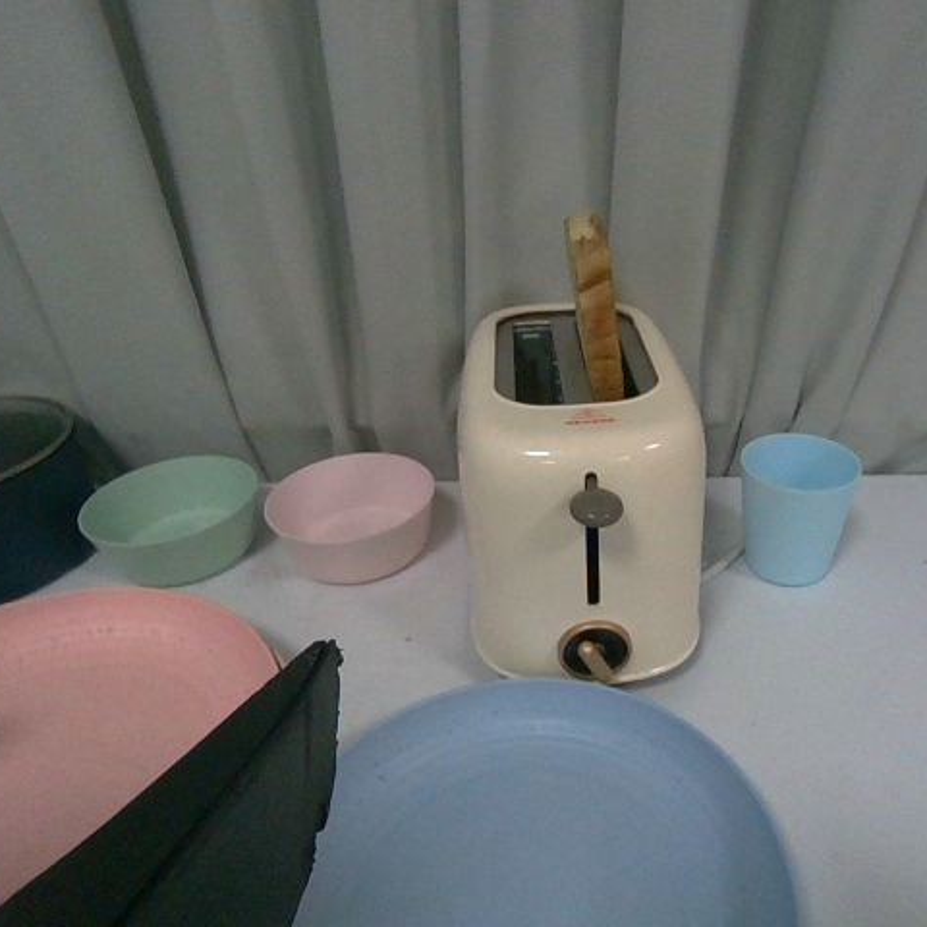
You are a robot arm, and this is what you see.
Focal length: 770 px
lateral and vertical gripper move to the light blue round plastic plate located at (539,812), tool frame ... 0.7 inches to the left / 10.2 inches down
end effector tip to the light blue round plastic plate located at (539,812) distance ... 12.1 inches
